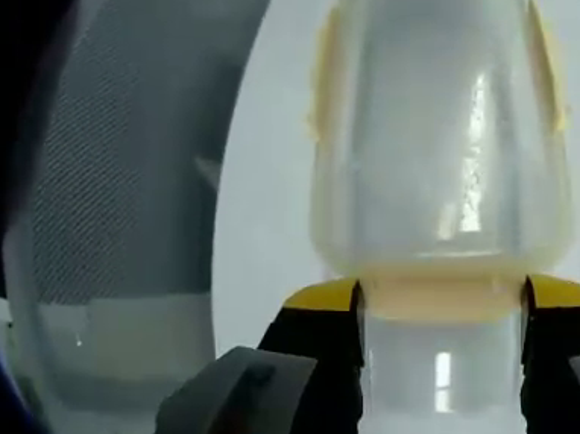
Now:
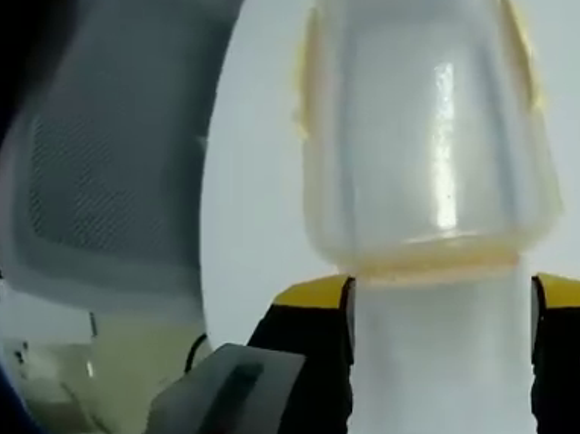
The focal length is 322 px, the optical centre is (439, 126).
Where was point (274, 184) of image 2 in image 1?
hidden
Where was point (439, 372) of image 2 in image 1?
out of view
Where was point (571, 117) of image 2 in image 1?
out of view
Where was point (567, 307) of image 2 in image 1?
on the gripper
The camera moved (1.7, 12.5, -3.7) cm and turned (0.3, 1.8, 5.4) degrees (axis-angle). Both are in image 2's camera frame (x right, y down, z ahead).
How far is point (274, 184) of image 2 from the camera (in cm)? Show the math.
In image 1: hidden, so can't triangulate
Depth by eye ≈ 20.4 cm
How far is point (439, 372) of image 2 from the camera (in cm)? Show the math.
In image 1: out of view, so can't triangulate
Depth by eye ≈ 16.1 cm
